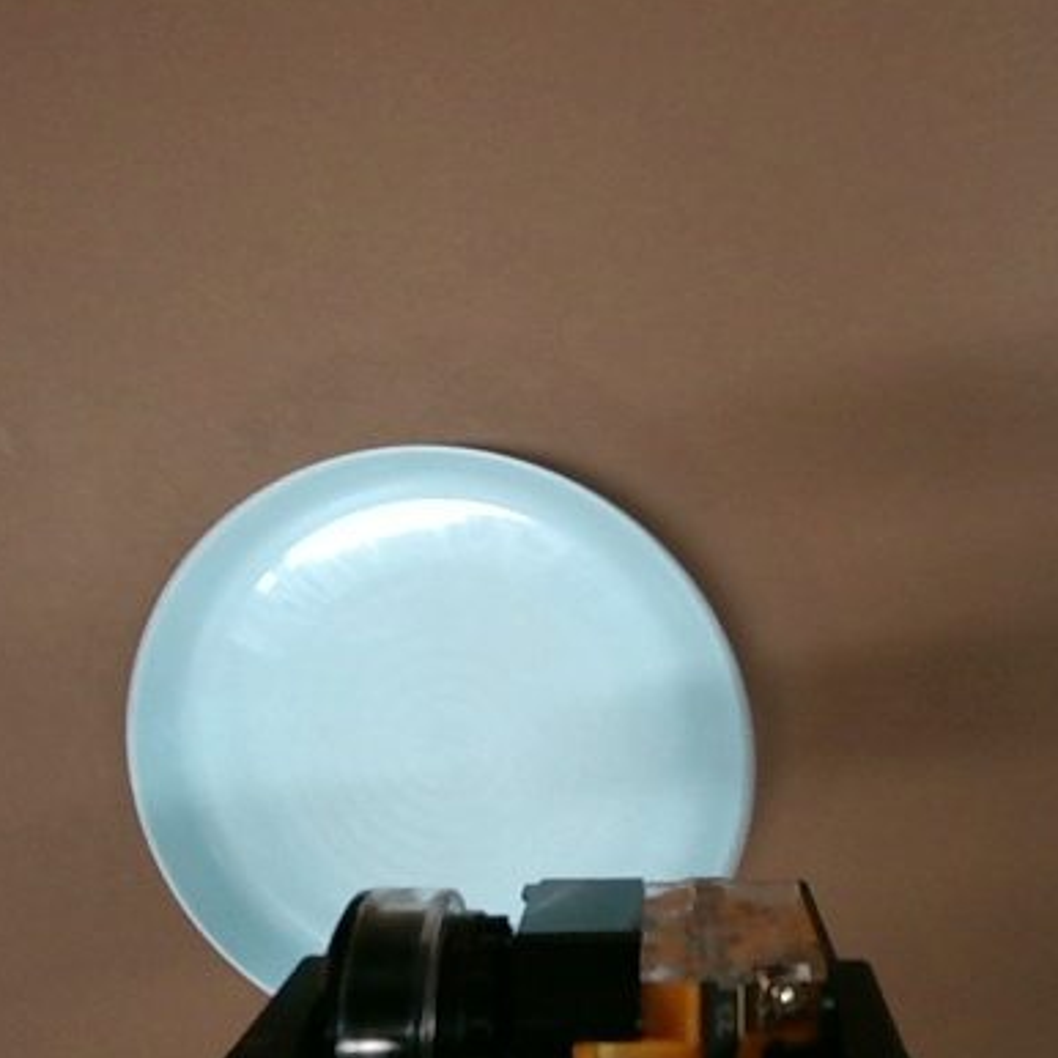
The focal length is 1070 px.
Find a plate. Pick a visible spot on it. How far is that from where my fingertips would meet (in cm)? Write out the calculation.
Where the fingertips would meet: at (583, 1038), depth ≈ 16.4 cm
Plate: at (426, 667), depth ≈ 32.0 cm
Forward = object depth − fingertip depth = 32.0 − 16.4 = 15.6 cm
Right of the fingertips ≈ -5.7 cm
Down from the fingertips ≈ -5.3 cm
Straight-line distance = √(forward² + right² + down²) = √(15.6² + (-5.7)² + (-5.3)²) = 17.4 cm
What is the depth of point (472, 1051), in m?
0.131
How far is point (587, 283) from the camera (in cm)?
30.3
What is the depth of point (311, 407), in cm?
31.3
